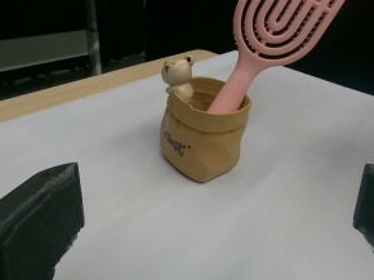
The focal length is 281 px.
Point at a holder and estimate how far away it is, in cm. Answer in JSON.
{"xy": [204, 136], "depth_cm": 24.0}
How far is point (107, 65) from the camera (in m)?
2.160
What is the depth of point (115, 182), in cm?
26.1
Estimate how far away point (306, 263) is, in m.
0.215
